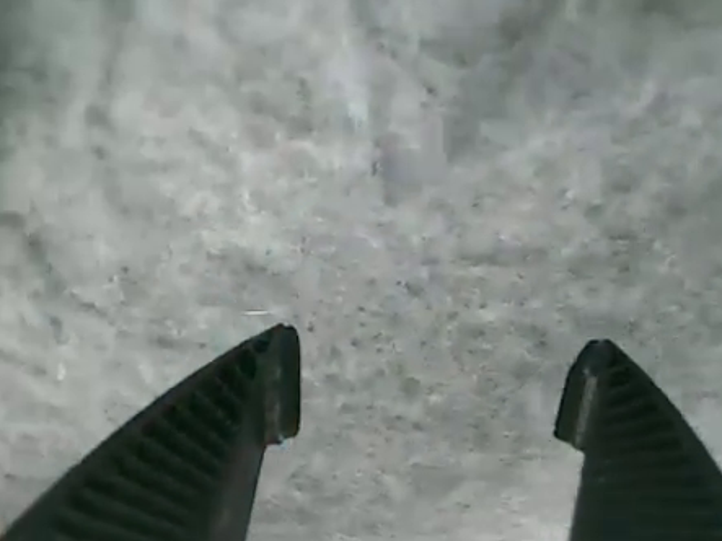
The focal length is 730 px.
Estimate depth: point 44,142. Estimated at 15.3 centimetres.
Give me the depth of point 642,421. Point 642,421 sits about 10.8 centimetres away.
Please determine how far apart point 158,202 and point 126,197 are. Somewhere around 0.7 centimetres.
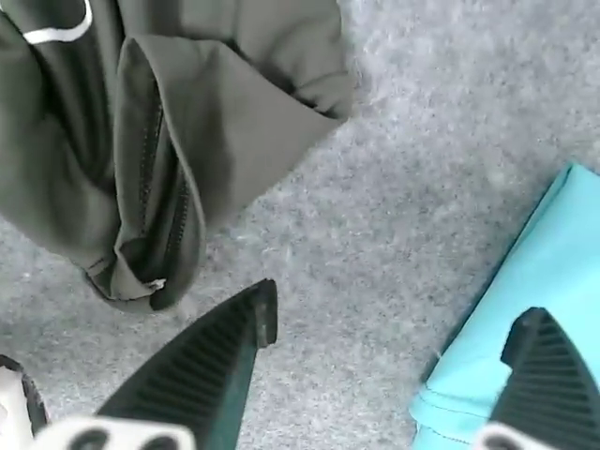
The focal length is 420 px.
Estimate depth: point 366,295. Estimated at 22.0 centimetres.
Give me the depth of point 405,139. Point 405,139 sits about 19.3 centimetres away.
Please determine how far apart point 405,139 and point 181,55 are. Somewhere around 10.1 centimetres.
